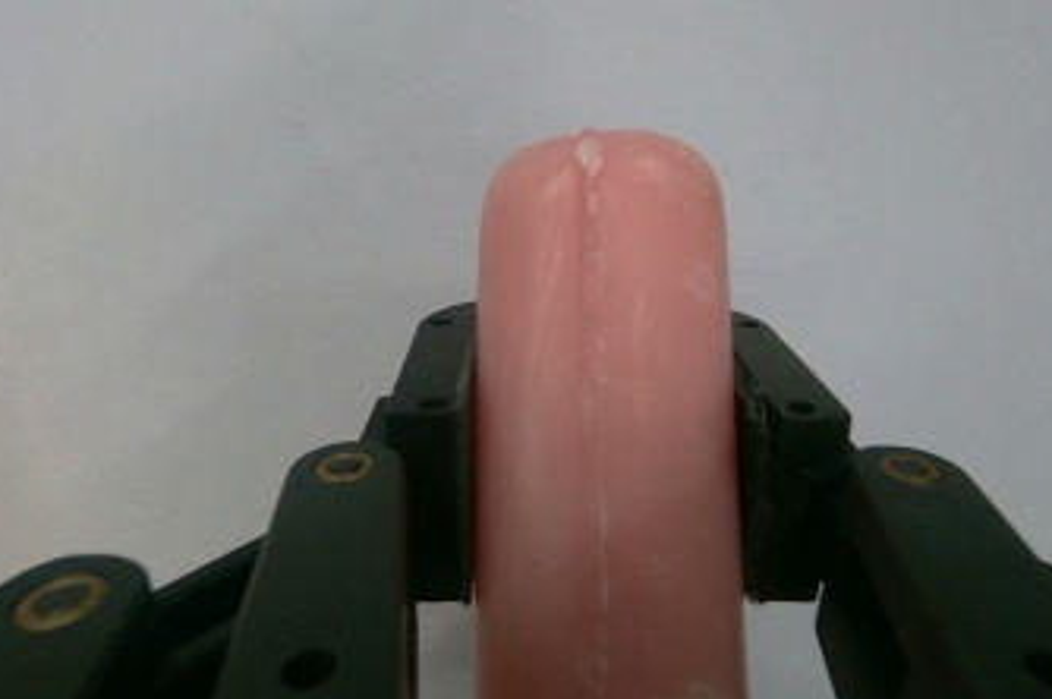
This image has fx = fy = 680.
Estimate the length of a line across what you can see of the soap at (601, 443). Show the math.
Real span ~ 3.1 cm
Edges: (477, 443), (735, 443)
Apparent span = 735 - 477 = 258 px
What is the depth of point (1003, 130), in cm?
16.7
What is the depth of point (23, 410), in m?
0.14
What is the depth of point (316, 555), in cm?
6.2
